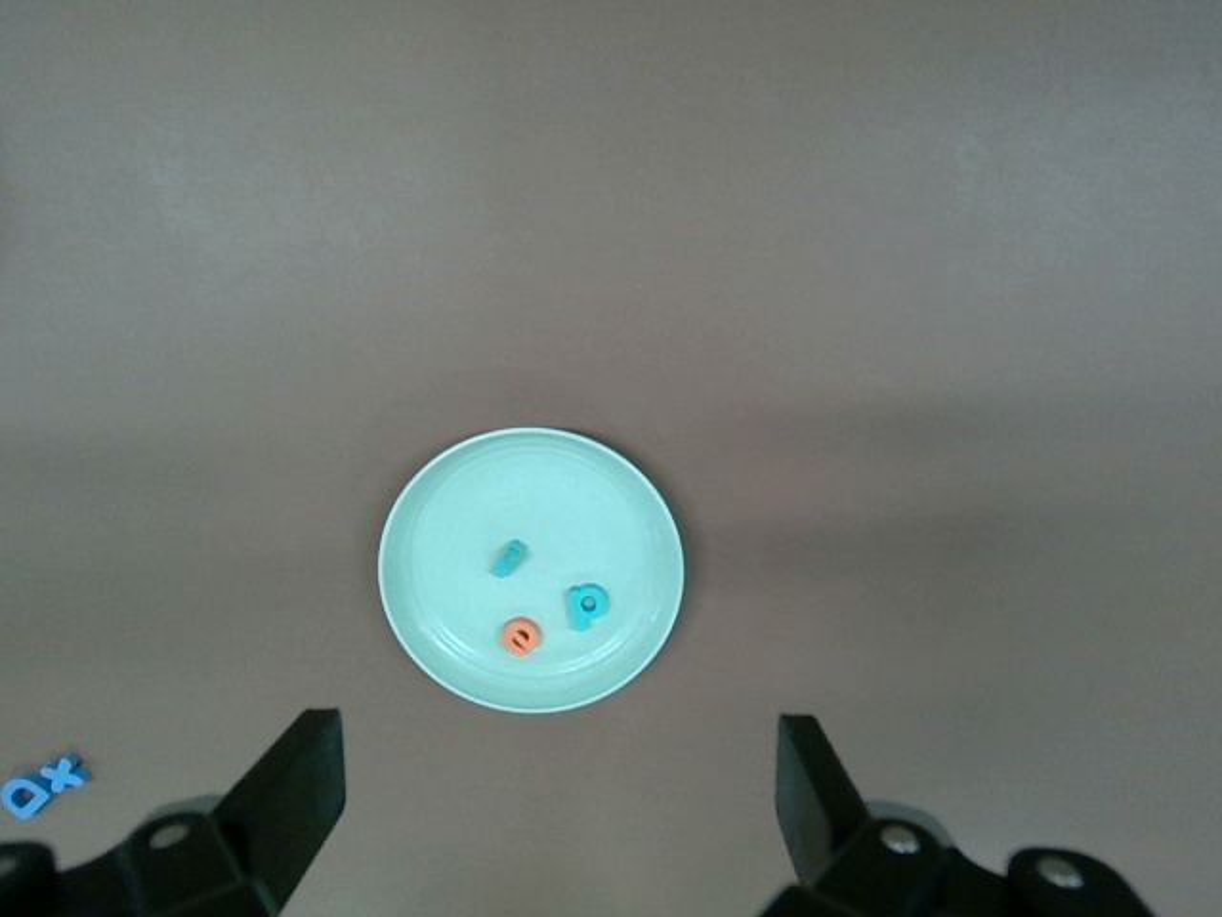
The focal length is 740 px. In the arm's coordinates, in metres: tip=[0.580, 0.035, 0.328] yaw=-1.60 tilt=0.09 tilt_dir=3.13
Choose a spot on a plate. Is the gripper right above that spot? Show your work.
Plate: pixel (554, 491)
Spot straight below the gripper: (592, 453)
Gap right in the image ~ -0.026 m
Gap up in the image ~ -0.028 m
Image right, in the arm's axes = (cos(yaw), sin(yaw)) = (cos(-1.60), sin(-1.60)) = (-0.029, -1.000)
Image up, in the arm's axes = (-sin(yaw), cos(yaw)) = (1.000, -0.029)
Move = gap right * image right + gap up * image up = -0.026 * (-0.029, -1.000) + (-0.028) * (1.000, -0.029) = (-0.027, 0.027) m
Goal = tip + move = (0.580, 0.035) + (-0.027, 0.027) = (0.553, 0.062) m
Length of the move = sqrt((-0.027)**2 + 0.027**2) = 0.038 m
Lined up (within 0.02 m)? 0.038 >= 0.02, so no
